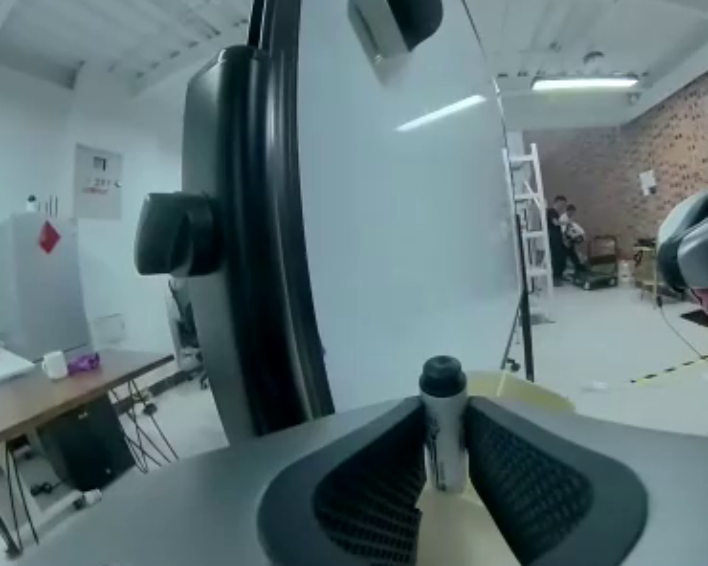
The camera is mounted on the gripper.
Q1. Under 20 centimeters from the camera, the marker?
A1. Yes.

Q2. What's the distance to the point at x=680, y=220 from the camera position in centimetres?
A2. About 9.5 centimeters.

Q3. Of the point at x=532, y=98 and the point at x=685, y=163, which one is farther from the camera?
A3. The more distant is the point at x=532, y=98.

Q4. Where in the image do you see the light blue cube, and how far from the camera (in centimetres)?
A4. I don't see the light blue cube anywhere in the frame.

